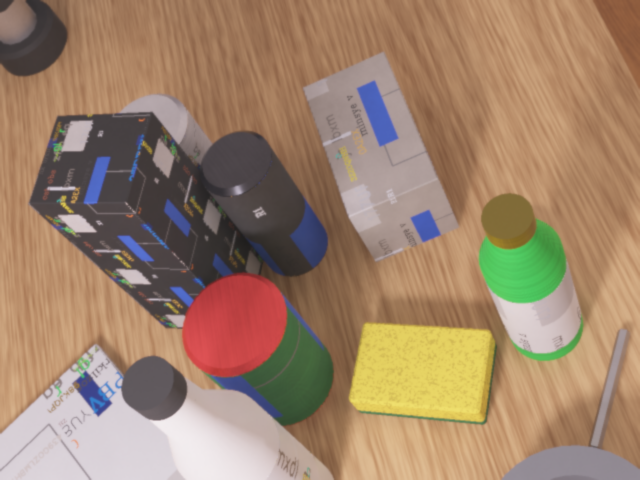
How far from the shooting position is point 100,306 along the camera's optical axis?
871 millimetres

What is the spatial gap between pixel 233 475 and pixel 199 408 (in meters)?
0.058

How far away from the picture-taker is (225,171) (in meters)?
0.722

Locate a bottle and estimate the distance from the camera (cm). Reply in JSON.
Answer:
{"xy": [215, 428], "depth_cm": 58.7}

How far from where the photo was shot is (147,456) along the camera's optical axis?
779 mm

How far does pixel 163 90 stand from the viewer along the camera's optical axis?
963 mm

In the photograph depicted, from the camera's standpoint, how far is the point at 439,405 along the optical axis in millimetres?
709

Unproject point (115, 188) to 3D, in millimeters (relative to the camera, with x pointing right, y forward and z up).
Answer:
(-126, 655, 32)

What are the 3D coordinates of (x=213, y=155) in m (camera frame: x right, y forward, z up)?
(-0.074, 0.732, 0.058)

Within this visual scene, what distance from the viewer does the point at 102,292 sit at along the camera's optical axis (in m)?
0.878

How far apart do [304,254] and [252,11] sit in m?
0.286

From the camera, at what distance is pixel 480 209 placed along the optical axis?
0.801 meters

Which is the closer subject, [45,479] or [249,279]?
[249,279]

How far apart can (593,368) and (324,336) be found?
197mm

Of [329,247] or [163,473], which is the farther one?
[329,247]

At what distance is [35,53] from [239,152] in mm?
367

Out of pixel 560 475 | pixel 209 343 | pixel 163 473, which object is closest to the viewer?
pixel 560 475

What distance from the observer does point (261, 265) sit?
32.94 inches
